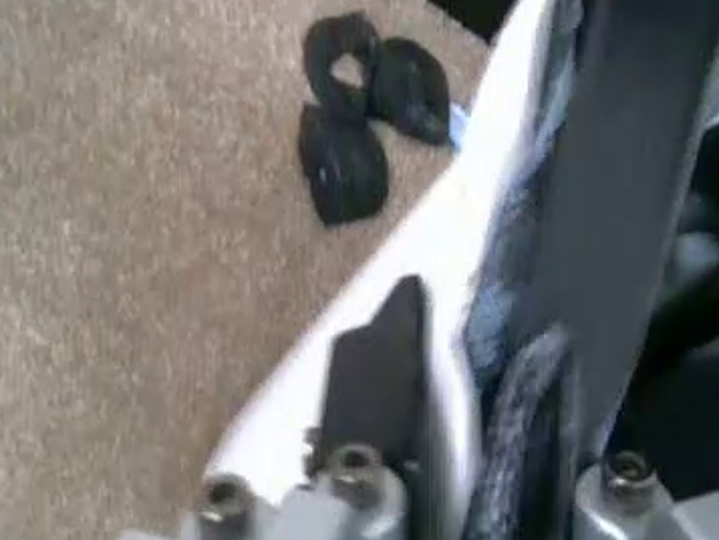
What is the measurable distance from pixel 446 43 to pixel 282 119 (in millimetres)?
145

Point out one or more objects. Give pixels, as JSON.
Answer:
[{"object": "bin", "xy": [458, 266]}]

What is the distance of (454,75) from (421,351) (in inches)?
15.94

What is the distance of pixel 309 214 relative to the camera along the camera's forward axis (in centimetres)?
41.2

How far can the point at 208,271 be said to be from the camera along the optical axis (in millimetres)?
375

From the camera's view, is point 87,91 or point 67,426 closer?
point 67,426

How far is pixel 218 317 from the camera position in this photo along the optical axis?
0.372m

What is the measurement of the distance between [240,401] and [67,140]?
139 millimetres

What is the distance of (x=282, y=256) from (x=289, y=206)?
2.5cm

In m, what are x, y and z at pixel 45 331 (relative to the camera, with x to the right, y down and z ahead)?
(-0.155, 0.023, 0.332)

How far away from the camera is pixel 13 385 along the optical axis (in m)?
0.319

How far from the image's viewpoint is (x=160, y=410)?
345 millimetres

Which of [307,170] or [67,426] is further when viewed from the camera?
[307,170]

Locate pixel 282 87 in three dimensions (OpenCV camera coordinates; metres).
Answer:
(-0.047, -0.086, 0.424)

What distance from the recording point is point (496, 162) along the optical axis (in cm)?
10.7

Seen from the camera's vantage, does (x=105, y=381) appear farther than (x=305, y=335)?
No

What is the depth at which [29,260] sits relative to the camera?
1.106 ft

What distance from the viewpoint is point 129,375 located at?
1.127 ft
